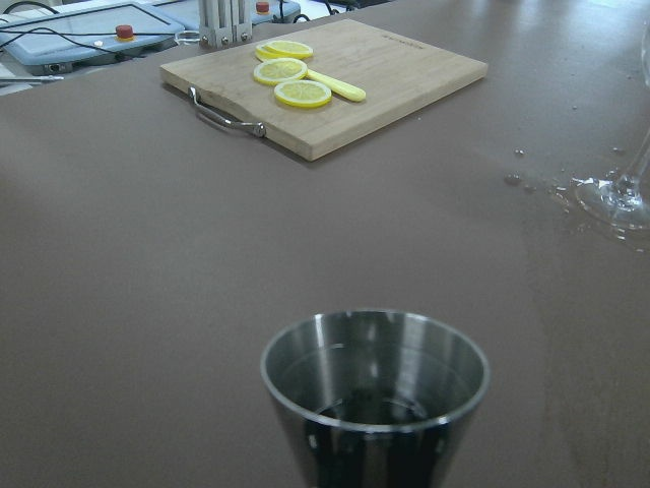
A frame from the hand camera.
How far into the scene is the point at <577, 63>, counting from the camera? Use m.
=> 0.679
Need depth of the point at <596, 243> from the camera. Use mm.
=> 359
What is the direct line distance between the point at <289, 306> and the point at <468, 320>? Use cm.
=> 11.1
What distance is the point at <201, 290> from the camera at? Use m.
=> 0.296
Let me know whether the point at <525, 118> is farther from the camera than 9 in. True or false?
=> True
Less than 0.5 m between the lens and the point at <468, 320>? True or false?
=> True
